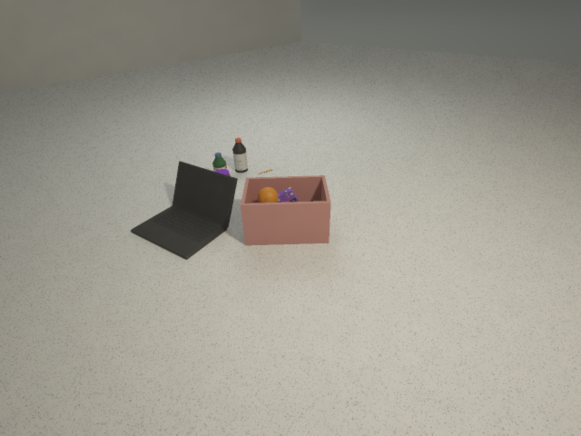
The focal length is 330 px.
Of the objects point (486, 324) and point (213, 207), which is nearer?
point (486, 324)

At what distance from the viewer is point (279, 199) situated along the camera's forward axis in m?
1.227

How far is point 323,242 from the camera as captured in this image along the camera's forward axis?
118.6cm

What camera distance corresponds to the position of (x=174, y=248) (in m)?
1.166

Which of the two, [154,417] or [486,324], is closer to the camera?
[154,417]

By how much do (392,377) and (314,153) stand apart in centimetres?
132.1

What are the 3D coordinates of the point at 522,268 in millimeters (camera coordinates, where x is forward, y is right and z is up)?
(1057, 741, -161)

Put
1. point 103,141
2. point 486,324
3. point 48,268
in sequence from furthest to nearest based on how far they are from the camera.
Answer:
1. point 103,141
2. point 48,268
3. point 486,324

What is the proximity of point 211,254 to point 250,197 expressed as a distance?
0.865 feet

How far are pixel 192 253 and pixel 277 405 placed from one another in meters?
0.595

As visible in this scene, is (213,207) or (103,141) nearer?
(213,207)

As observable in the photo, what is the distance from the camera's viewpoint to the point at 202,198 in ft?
4.318

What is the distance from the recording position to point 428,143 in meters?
1.930

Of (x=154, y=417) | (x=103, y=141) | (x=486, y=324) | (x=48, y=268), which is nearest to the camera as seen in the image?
(x=154, y=417)

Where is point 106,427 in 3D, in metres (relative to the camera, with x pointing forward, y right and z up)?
(0.695, -0.386, -0.440)

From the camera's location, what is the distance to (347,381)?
0.763 metres

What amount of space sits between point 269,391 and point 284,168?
3.795 feet

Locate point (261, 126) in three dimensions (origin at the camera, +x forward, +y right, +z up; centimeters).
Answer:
(225.5, -19.5, 62.2)

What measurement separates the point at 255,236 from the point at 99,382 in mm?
601

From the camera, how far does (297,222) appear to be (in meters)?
1.136

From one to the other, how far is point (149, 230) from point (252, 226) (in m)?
0.426

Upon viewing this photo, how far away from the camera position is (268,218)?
3.686 feet

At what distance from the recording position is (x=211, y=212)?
129.9 centimetres
